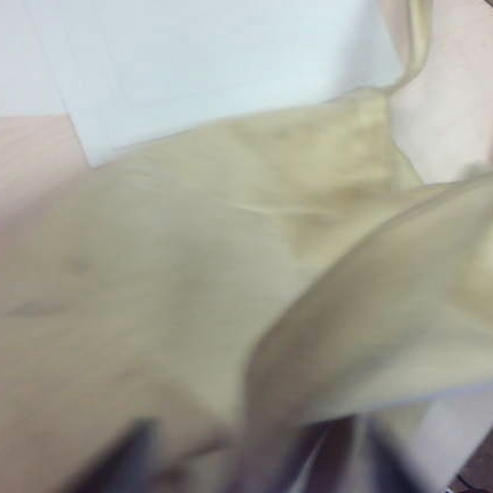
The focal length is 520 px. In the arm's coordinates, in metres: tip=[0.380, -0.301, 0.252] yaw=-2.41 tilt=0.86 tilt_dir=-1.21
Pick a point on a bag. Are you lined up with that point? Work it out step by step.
Bag: at (259, 278)
Spot straight below the gripper: (138, 383)
Gap right in the picture ≈ 0.062 m
Gap up in the picture ≈ 0.060 m
Picture right, in the arm's axes = (cos(yaw), sin(yaw)) = (cos(-2.41), sin(-2.41)) = (-0.744, -0.668)
Picture up, in the arm's axes = (-sin(yaw), cos(yaw)) = (0.668, -0.744)
Move = gap right * picture right + gap up * picture up = 0.062 * (-0.744, -0.668) + 0.060 * (0.668, -0.744) = (-0.006, -0.086) m
Target = tip + move = (0.380, -0.301) + (-0.006, -0.086) = (0.374, -0.387) m
Distance to move = sqrt((-0.006)^2 + (-0.086)^2) = 0.086 m
Lined up (within 0.02 m)? 0.086 >= 0.02, so no
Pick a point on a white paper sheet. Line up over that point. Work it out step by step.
White paper sheet: at (167, 37)
Spot straight below the gripper: (138, 383)
Gap right in the picture ≈ -0.004 m
Gap up in the picture ≈ 0.208 m
Picture right, in the arm's axes = (cos(yaw), sin(yaw)) = (cos(-2.41), sin(-2.41)) = (-0.744, -0.668)
Picture up, in the arm's axes = (-sin(yaw), cos(yaw)) = (0.668, -0.744)
Move = gap right * picture right + gap up * picture up = -0.004 * (-0.744, -0.668) + 0.208 * (0.668, -0.744) = (0.142, -0.152) m
Target = tip + move = (0.380, -0.301) + (0.142, -0.152) = (0.522, -0.453) m
Distance to move = sqrt(0.142^2 + (-0.152)^2) = 0.208 m
Lined up to begin with (within 0.02 m)? 0.208 >= 0.02, so no
